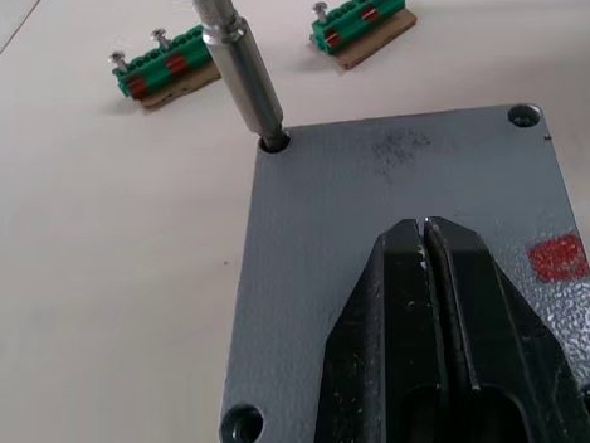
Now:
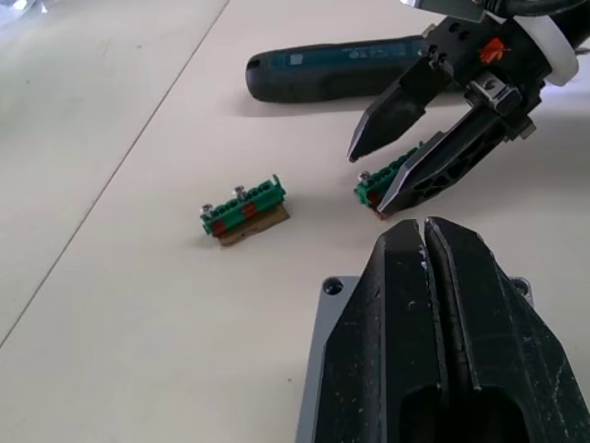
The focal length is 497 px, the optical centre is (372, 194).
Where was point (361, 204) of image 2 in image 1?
[319, 54]
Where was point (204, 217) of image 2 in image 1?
[117, 71]
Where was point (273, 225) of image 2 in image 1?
[209, 84]
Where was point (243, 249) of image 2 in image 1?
[171, 114]
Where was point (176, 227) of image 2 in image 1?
[90, 91]
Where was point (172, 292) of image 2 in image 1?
[82, 167]
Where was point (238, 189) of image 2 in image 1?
[157, 33]
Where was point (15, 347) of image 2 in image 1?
out of view
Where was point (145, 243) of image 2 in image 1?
[50, 112]
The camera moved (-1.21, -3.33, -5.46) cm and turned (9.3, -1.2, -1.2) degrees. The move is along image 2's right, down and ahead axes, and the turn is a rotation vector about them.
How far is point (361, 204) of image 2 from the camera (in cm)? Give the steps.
Match in image 1: (319, 54)
Lens distortion: small
Without the rotation = (319, 54) rotated by (-9.3, 1.2, 1.2) degrees = (333, 137)
Disparity in y = 137 − 204 = -67 px
Pixels from centre = 137 − 194 = -57 px
Depth = (focal length × move down − pixels from centre × move ahead) / disparity = (497 × (-3.33) − (-57) × (-5.46)) / (-67) = (-1655.01 − 311.22) / (-67) = -1966.23 / (-67) = 29.3 cm
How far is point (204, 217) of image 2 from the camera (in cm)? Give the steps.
Match in image 1: (117, 71)
Lens distortion: small
Without the rotation = (117, 71) rotated by (-9.3, 1.2, 1.2) degrees = (138, 150)
Disparity in y = 150 − 217 = -67 px
Pixels from centre = 150 − 194 = -44 px
Depth = (focal length × move down − pixels from centre × move ahead) / disparity = (497 × (-3.33) − (-44) × (-5.46)) / (-67) = (-1655.01 − 240.24) / (-67) = -1895.25 / (-67) = 28.3 cm
